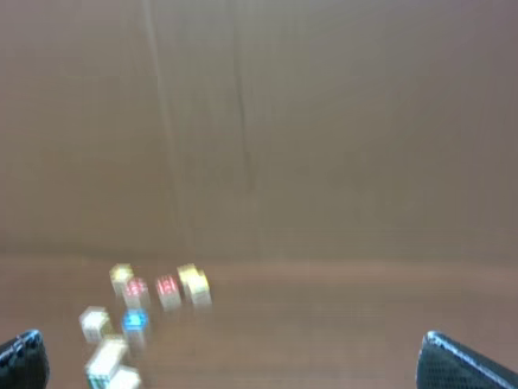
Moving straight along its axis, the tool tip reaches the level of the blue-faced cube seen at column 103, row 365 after 28.0 centimetres.
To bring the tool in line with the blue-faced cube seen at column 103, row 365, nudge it left.
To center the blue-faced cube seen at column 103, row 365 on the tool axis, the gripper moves 15.9 centimetres to the left and 30.0 centimetres down.
